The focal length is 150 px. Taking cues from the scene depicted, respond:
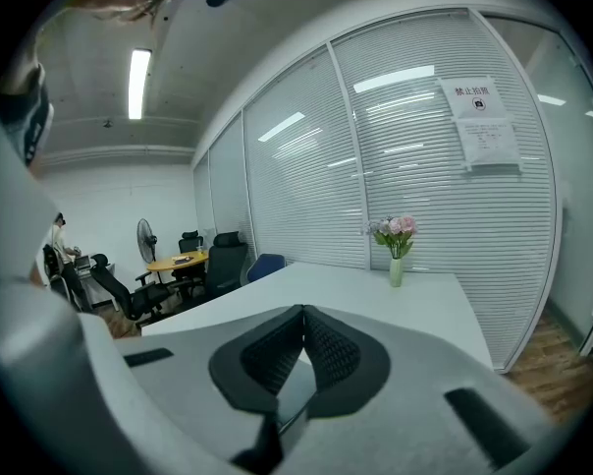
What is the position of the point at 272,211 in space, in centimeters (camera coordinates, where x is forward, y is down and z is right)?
(126.2, -22.0, -20.9)

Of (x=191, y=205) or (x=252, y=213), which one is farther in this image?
(x=191, y=205)

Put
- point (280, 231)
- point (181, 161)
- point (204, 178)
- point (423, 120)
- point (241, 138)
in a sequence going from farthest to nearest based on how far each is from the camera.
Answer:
point (181, 161) → point (204, 178) → point (241, 138) → point (280, 231) → point (423, 120)

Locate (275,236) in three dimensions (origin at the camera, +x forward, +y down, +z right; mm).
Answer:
(1296, -8, -186)

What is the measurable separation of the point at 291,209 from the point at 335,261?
502 mm

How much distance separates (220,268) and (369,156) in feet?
5.489

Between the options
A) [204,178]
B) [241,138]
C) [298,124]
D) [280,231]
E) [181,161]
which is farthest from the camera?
[181,161]

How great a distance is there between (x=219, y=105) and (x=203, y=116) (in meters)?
0.806

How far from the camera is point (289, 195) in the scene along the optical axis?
1105 mm

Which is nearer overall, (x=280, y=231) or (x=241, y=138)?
(x=280, y=231)

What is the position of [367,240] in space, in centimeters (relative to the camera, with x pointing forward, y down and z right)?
(77.8, 1.8, 39.9)

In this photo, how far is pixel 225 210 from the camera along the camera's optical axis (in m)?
1.866

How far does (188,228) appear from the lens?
281.1cm

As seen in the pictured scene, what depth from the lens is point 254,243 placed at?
4.935 ft

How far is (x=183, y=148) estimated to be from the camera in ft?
7.729

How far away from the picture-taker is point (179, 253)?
8.785 ft

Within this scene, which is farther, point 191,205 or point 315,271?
point 191,205

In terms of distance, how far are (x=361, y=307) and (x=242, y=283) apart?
1.388 metres

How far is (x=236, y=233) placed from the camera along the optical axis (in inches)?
63.11

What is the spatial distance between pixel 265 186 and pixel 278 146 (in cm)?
36.0

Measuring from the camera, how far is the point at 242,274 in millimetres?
1474

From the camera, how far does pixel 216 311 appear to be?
0.574 m

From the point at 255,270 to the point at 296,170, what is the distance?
0.882 meters
